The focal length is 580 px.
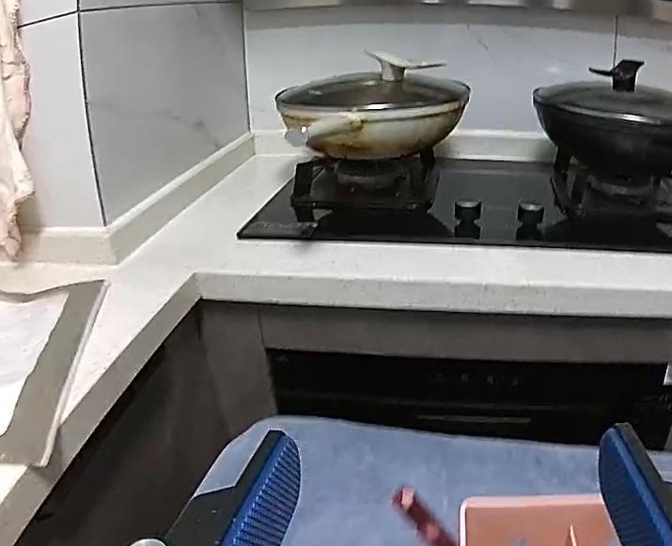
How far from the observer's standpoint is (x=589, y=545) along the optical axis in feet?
0.916

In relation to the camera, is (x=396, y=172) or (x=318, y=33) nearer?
(x=396, y=172)

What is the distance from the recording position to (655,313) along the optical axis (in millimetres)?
643

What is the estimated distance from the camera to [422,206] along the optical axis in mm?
912

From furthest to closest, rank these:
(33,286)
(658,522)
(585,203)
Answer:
(585,203), (33,286), (658,522)

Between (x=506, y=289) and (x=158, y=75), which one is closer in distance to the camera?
(x=506, y=289)

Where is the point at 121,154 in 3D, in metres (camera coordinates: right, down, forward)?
(-0.325, -0.174, 0.812)

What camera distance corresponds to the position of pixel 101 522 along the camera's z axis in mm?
552

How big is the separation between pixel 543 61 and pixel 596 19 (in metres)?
0.146

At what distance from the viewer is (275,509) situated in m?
0.105

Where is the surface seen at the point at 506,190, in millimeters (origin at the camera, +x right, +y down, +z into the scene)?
(295, -147, 975)

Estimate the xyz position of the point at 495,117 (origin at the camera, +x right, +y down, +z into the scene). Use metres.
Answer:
(0.329, -0.333, 1.158)

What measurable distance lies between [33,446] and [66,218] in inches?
16.84

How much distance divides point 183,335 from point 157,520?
0.248 meters

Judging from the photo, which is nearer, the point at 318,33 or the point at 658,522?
the point at 658,522

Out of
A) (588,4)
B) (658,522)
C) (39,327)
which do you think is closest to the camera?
(658,522)

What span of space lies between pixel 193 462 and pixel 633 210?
2.565 feet

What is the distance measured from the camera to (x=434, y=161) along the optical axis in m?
1.078

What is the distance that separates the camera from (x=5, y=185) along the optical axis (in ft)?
2.393

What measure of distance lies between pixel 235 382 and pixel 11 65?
572mm

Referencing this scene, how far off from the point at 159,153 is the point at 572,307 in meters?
0.682

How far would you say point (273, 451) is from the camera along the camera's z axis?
4.41 inches

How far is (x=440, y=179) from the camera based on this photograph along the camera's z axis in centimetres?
104.1
